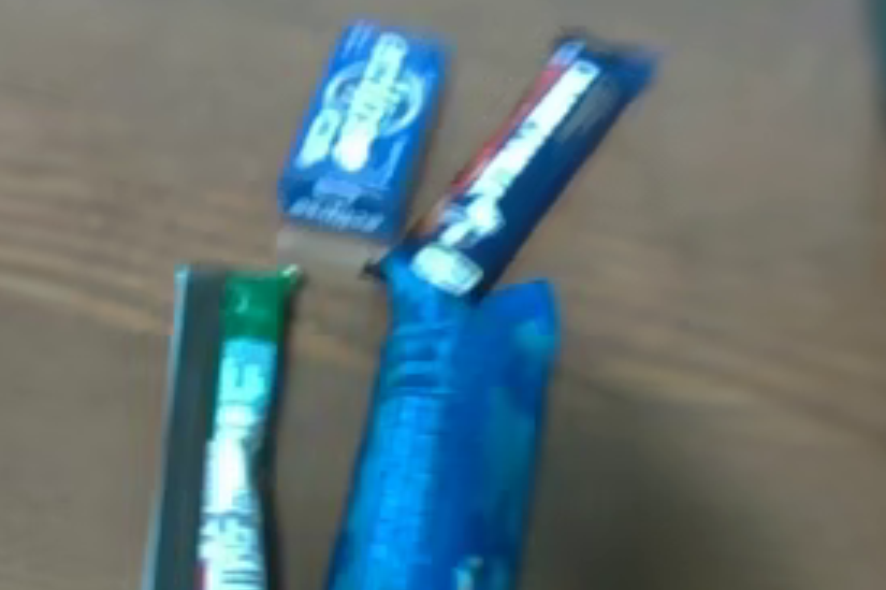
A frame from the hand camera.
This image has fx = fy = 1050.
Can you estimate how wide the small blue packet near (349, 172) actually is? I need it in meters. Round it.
Probably around 0.04 m.

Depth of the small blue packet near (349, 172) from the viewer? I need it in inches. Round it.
Approximately 13 in.

